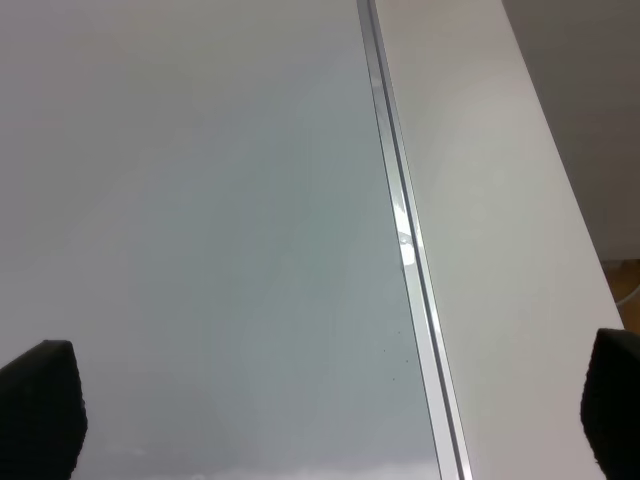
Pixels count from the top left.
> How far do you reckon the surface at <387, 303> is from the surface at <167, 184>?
19.7 centimetres
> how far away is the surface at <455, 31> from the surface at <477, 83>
8.2 centimetres
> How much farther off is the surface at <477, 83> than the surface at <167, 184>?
11.0 centimetres
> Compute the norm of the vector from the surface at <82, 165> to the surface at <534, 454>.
38.9 centimetres
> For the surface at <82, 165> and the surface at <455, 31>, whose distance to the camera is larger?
the surface at <455, 31>
